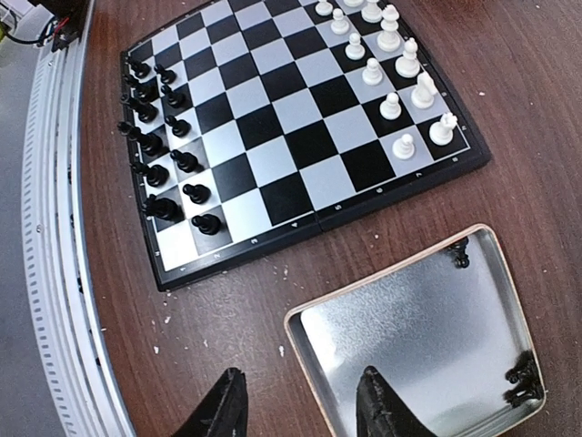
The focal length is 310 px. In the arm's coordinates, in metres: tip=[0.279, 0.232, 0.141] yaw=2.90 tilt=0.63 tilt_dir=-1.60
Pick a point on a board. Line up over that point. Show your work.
Board: at (289, 138)
Going straight down, the gripper lands at: (326, 324)
Offset right in the picture ~ -0.023 m
Offset up in the picture ~ 0.139 m
Picture right, in the arm's axes = (cos(yaw), sin(yaw)) = (cos(2.90), sin(2.90)) = (-0.971, 0.239)
Picture up, in the arm's axes = (-sin(yaw), cos(yaw)) = (-0.239, -0.971)
Move = offset right * picture right + offset up * picture up = -0.023 * (-0.971, 0.239) + 0.139 * (-0.239, -0.971) = (-0.011, -0.140) m
Goal = tip + move = (0.279, 0.232) + (-0.011, -0.140) = (0.268, 0.092) m
Length of the move = sqrt((-0.011)**2 + (-0.140)**2) = 0.140 m
Lined up before the move (within 0.02 m)? 0.140 >= 0.02, so no
